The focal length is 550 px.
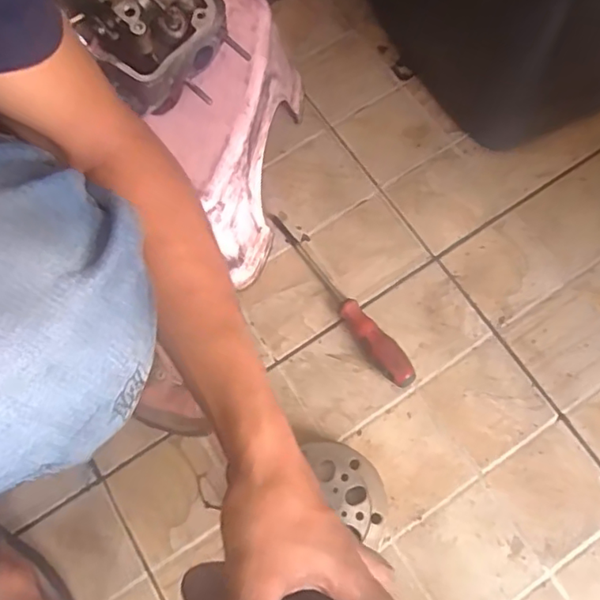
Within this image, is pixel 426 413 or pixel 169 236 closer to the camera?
pixel 169 236

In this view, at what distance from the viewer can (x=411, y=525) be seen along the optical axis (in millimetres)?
505

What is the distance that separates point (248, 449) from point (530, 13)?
0.556 m

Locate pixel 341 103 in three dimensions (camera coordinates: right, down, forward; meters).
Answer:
(0.051, -0.234, 0.655)

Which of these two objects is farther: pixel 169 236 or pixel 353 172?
pixel 353 172

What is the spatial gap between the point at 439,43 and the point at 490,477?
1.838 feet

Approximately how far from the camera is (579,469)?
0.503 meters

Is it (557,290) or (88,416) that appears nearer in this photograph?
(88,416)

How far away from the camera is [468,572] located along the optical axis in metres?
0.488

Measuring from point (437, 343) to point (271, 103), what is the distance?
0.292 meters

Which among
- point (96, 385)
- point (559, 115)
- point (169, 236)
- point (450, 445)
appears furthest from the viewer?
point (559, 115)

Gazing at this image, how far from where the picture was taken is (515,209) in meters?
0.589

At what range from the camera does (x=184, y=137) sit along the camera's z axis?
0.493m

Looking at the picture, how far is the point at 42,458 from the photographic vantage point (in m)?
0.187

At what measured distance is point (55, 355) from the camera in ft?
0.559

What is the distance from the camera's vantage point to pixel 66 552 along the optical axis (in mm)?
530

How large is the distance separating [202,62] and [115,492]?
1.338 feet

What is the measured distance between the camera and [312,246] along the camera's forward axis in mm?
600

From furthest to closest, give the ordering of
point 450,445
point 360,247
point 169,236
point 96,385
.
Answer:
point 360,247, point 450,445, point 169,236, point 96,385

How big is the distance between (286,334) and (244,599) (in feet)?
1.069

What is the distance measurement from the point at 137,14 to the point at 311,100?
0.880 ft

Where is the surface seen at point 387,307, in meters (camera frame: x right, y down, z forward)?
(0.093, 0.008, 0.569)

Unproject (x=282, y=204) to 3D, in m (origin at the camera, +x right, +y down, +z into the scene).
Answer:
(-0.018, -0.108, 0.625)
